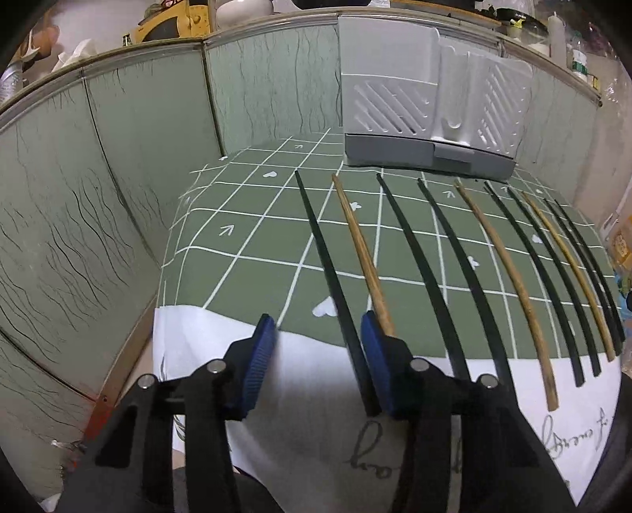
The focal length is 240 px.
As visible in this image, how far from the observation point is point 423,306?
5.26 inches

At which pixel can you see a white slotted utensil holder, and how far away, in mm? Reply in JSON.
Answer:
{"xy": [426, 114], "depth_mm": 211}

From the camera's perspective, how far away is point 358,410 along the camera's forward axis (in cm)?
9.4

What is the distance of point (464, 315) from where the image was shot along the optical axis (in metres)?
0.126

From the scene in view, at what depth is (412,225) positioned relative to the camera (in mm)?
184

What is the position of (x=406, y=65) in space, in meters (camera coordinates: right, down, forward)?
(0.096, -0.210, 0.182)

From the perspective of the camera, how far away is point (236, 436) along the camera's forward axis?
86 millimetres

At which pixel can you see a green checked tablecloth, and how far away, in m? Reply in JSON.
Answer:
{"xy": [245, 244], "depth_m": 0.179}

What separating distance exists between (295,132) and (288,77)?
186 millimetres

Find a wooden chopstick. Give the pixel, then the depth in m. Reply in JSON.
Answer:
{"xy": [361, 252], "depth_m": 0.166}

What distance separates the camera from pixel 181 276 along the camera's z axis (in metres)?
0.165

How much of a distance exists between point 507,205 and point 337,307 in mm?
235

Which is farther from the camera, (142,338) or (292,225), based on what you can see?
(142,338)

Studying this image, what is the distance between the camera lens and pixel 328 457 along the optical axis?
77 millimetres

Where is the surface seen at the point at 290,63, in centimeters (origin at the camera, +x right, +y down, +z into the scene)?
(-7.5, -57.0, 52.0)

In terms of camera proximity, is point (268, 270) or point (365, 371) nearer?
point (365, 371)

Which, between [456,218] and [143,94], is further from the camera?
[143,94]

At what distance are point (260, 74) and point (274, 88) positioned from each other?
0.068 m

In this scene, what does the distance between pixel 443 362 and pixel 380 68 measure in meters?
0.276

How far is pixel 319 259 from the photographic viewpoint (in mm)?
165
